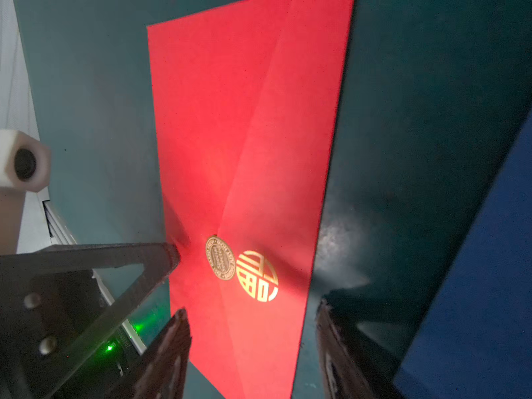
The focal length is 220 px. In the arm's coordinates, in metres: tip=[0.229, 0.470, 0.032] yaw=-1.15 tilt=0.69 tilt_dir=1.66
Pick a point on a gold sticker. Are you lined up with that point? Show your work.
Gold sticker: pixel (219, 254)
Spot straight below the gripper: (272, 299)
Offset right in the picture ≈ -0.035 m
Offset up in the picture ≈ 0.012 m
Picture right, in the arm's axes = (cos(yaw), sin(yaw)) = (cos(-1.15), sin(-1.15)) = (0.408, -0.913)
Picture up, in the arm's axes = (-sin(yaw), cos(yaw)) = (0.913, 0.408)
Move = offset right × picture right + offset up × picture up = -0.035 × (0.408, -0.913) + 0.012 × (0.913, 0.408) = (-0.003, 0.037) m
Target = tip + move = (0.229, 0.470) + (-0.003, 0.037) = (0.226, 0.507) m
Length of the move = √((-0.003)² + 0.037²) = 0.037 m
Lined up (within 0.02 m)? 0.037 ≥ 0.02, so no
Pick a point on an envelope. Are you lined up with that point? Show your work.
Envelope: pixel (246, 61)
Spot straight below the gripper: (272, 299)
Offset right in the picture ≈ -0.013 m
Offset up in the picture ≈ 0.099 m
Picture right, in the arm's axes = (cos(yaw), sin(yaw)) = (cos(-1.15), sin(-1.15)) = (0.408, -0.913)
Picture up, in the arm's axes = (-sin(yaw), cos(yaw)) = (0.913, 0.408)
Move = offset right × picture right + offset up × picture up = -0.013 × (0.408, -0.913) + 0.099 × (0.913, 0.408) = (0.085, 0.052) m
Target = tip + move = (0.229, 0.470) + (0.085, 0.052) = (0.314, 0.522) m
Length of the move = √(0.085² + 0.052²) = 0.100 m
Lined up (within 0.02 m)? 0.100 ≥ 0.02, so no
